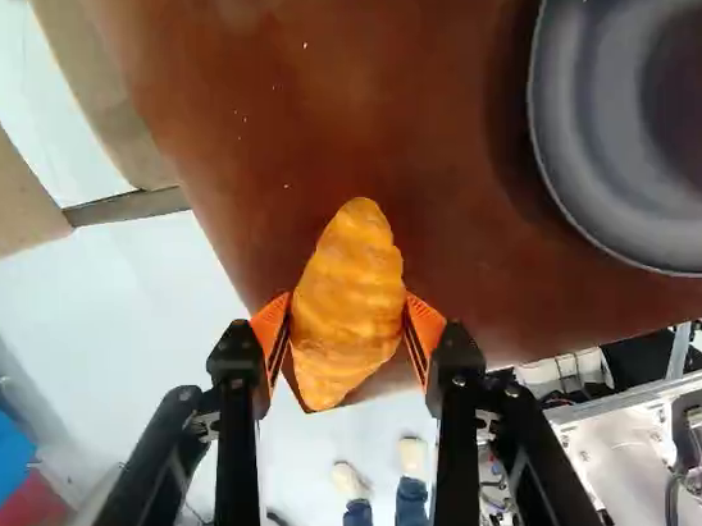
Looking through the camera, the black plate @ x=591, y=182 is about 0.194 meters away.
As the crow flies, the orange-brown croissant @ x=351, y=284 to the black plate @ x=591, y=182 is 0.168 meters.
From the camera's viewpoint, the farther of the orange-brown croissant @ x=351, y=284 and point x=320, y=191 is point x=320, y=191.
In this photo, of point x=162, y=284 and point x=320, y=506, the more distant one is point x=320, y=506.
The straight-line distance between point x=661, y=245 and point x=322, y=164 is 0.235 meters.
